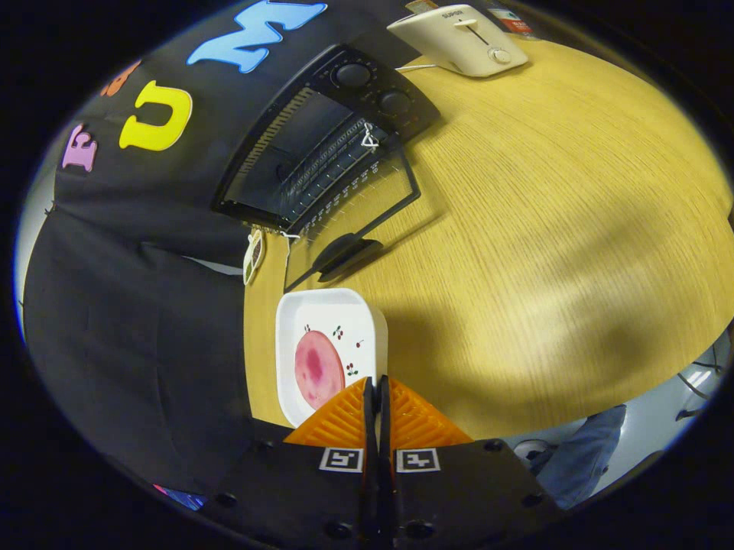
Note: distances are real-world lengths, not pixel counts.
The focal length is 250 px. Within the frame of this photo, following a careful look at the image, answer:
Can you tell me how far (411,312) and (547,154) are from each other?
222 mm

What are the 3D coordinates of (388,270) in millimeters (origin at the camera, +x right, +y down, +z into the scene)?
(23, -5, 279)

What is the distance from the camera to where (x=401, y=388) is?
0.399ft

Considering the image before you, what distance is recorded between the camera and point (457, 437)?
7.3cm

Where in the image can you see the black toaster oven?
[316,145]

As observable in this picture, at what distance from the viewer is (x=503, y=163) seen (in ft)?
0.620

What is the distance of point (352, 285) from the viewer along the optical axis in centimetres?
31.8

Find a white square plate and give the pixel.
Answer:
(334,313)

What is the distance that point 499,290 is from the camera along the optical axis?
0.179 m

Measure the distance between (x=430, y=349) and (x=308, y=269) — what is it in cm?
20.0

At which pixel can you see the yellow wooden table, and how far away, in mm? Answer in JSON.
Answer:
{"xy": [545, 229], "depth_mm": 156}

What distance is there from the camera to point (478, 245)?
20.2cm

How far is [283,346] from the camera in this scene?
24.4cm

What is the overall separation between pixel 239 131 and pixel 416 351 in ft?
2.698

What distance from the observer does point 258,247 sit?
2.140 ft

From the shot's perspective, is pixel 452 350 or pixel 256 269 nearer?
pixel 452 350

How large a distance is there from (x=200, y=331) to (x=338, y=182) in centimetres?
88.7

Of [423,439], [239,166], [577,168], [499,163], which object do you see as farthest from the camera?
[239,166]

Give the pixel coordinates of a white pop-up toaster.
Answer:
(461,38)

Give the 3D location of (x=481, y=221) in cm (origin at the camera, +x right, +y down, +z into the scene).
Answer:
(10.1, -5.5, 20.2)
